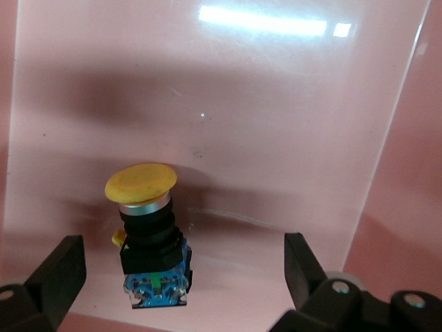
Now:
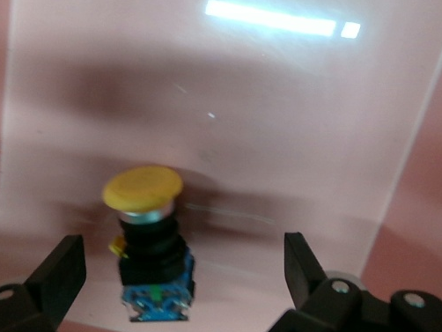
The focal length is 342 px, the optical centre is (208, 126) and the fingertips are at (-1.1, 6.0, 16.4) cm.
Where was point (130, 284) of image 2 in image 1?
[132, 273]
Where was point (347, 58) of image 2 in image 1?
[324, 59]
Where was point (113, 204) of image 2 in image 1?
[114, 198]
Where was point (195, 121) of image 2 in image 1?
[188, 121]
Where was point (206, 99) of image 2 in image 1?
[197, 101]
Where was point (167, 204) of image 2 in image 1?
[164, 196]
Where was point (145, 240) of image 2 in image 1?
[144, 231]
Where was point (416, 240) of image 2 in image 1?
[393, 225]
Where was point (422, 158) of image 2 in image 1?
[396, 149]
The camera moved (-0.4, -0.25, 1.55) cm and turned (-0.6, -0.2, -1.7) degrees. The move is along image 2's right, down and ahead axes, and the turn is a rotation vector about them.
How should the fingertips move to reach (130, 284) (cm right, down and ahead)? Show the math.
Same point in image 1: (132, 273)
Lens distortion: small
Corrected for the turn = (132, 273) rotated by (0.6, 0.2, 1.7) degrees = (129, 266)
Disparity in y = 266 - 284 = -18 px
Pixels from centre = 266 - 126 = 140 px
Depth = (focal length × move down - pixels from centre × move ahead) / disparity = (342 × (-0.25) - 140 × 1.55) / (-18) = (-85.5 - 217) / (-18) = -302.5 / (-18) = 16.8 cm
Right of the camera = (x - centre x) × depth / focal length = (130 - 208) × 16.8 / 342 = -3.8 cm
Down from the camera = (y - centre y) × depth / focal length = (284 - 126) × 16.8 / 342 = 7.8 cm
Offset = (right, down, depth) - fingertips = (-3.8, 7.8, 16.8) - (-1.1, 6.0, 16.4) = (-2.7, 1.8, 0.4) cm
If I closed now, would that point be between the fingertips? no
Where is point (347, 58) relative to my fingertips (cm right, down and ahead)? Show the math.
Same point in image 1: (324, 59)
Lens distortion: small
Corrected for the turn = (324, 59) rotated by (0.6, 0.2, 1.7) degrees = (328, 59)
Disparity in x = 328 - 347 = -19 px
Pixels from centre = 328 - 208 = 120 px
Depth = (focal length × move right - pixels from centre × move ahead) / disparity = (342 × (-0.4) - 120 × 1.55) / (-19) = (-136.8 - 186) / (-19) = -322.8 / (-19) = 17.0 cm
Right of the camera = (x - centre x) × depth / focal length = (347 - 208) × 17.0 / 342 = 6.9 cm
Down from the camera = (y - centre y) × depth / focal length = (58 - 126) × 17.0 / 342 = -3.4 cm
Offset = (right, down, depth) - fingertips = (6.9, -3.4, 17.0) - (-1.1, 6.0, 16.4) = (8.0, -9.4, 0.6) cm
If I closed now, would that point be between the fingertips? no
